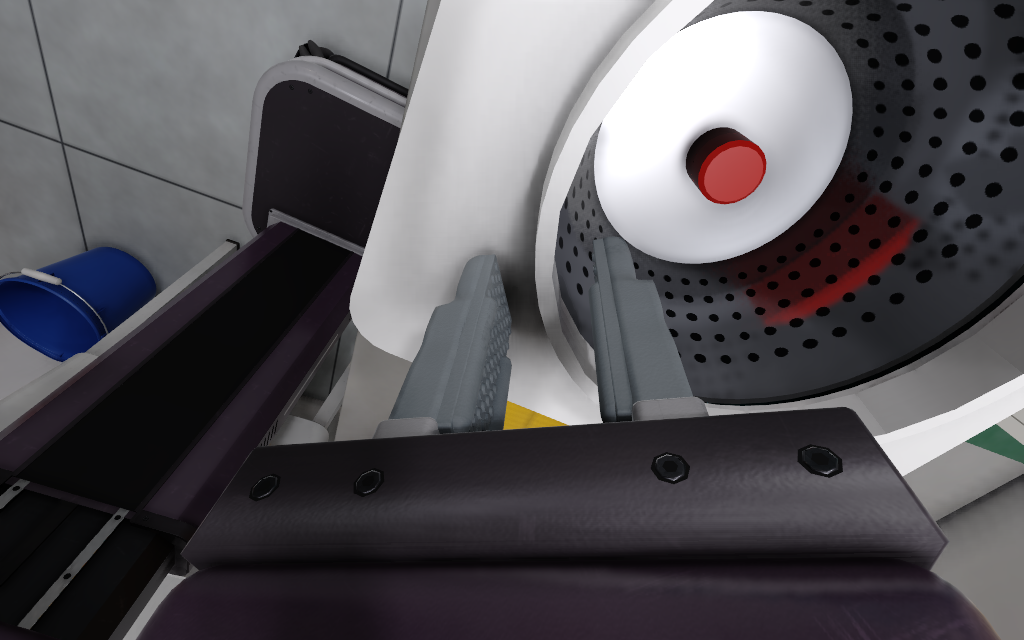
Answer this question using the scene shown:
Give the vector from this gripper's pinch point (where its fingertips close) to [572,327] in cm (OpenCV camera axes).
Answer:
(0.9, 1.6, 0.8)

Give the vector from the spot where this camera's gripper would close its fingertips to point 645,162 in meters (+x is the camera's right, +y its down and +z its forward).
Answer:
(0.053, -0.065, 0.066)

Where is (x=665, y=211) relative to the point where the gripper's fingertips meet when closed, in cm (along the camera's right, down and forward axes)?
(6.7, -4.4, 7.9)

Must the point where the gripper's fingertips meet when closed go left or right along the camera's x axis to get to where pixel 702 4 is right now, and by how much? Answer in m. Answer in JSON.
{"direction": "right", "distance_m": 0.027}

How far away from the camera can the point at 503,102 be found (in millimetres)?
124

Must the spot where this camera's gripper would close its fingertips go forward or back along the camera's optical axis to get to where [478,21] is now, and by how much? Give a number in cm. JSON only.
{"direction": "back", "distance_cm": 3.9}

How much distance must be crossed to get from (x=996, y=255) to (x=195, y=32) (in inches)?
54.30

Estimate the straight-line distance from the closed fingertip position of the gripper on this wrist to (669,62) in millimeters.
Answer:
121

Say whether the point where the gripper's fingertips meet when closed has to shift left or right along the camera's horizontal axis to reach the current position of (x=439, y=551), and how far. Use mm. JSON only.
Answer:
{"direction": "left", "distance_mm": 22}

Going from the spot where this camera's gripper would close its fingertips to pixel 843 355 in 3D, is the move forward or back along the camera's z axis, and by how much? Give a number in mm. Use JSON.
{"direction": "forward", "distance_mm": 36}

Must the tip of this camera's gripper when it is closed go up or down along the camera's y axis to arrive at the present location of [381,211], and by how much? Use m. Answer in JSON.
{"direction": "up", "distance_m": 0.023}

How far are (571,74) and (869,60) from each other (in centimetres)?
14.4

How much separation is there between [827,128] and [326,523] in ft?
0.820

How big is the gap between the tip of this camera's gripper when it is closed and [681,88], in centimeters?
12.0

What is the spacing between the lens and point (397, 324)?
0.174 meters

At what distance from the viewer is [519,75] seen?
120 millimetres

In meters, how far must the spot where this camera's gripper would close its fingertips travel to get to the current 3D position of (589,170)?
0.089

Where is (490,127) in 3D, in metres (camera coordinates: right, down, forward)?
(-0.006, -0.056, 0.128)

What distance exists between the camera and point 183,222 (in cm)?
129.1

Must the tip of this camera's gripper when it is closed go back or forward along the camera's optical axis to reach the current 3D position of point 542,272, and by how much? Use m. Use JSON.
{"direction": "back", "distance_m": 0.021}
